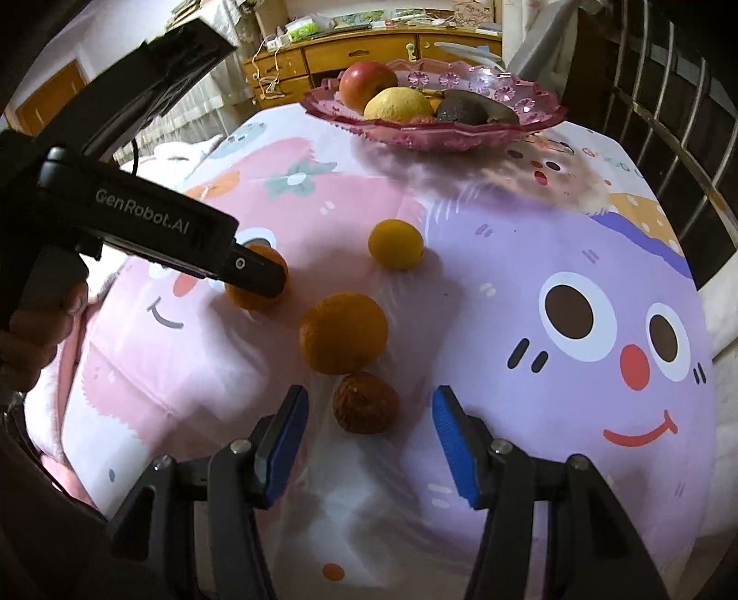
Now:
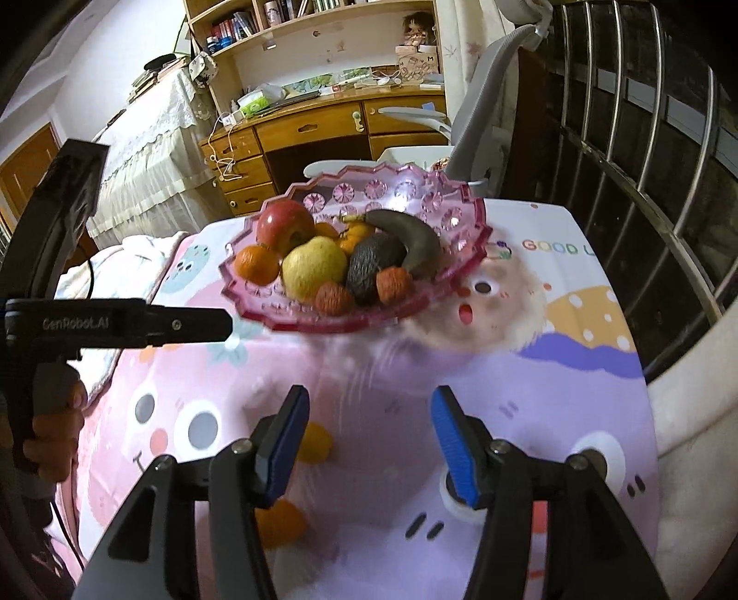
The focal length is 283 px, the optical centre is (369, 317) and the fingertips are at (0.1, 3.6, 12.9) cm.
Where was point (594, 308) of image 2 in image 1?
[648, 212]
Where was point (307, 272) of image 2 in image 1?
[401, 102]
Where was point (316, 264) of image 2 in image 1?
[409, 99]
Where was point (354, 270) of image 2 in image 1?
[443, 113]
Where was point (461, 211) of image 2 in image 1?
[533, 102]
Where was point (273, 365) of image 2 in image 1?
[346, 193]
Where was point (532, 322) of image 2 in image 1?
[598, 200]
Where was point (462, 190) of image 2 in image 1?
[535, 86]
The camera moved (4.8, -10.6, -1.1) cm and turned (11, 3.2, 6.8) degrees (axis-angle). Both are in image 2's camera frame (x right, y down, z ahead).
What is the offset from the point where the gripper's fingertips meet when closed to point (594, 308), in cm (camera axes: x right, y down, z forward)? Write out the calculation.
Same point in image 1: (648, 212)
Lens distortion: too large to triangulate
Depth by eye ≈ 23.0 cm
Right of the camera ≈ 23.9 cm
Down from the camera ≈ -1.0 cm
Offset = (right, down, depth) - fingertips = (23.9, -1.0, 23.0) - (0.1, 3.6, 12.9) = (23.8, -4.6, 10.1) cm
Would closing now pinch that exact spot? no
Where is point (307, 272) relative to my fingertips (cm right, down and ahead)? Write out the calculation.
Same point in image 1: (401, 102)
Lens distortion: too large to triangulate
Depth by eye ≈ 23.4 cm
Right of the camera ≈ -5.3 cm
Down from the camera ≈ -3.8 cm
Offset = (right, down, depth) - fingertips = (-5.3, -3.8, 23.4) - (0.1, 3.6, 12.9) = (-5.4, -7.4, 10.5) cm
Would closing now pinch that exact spot? no
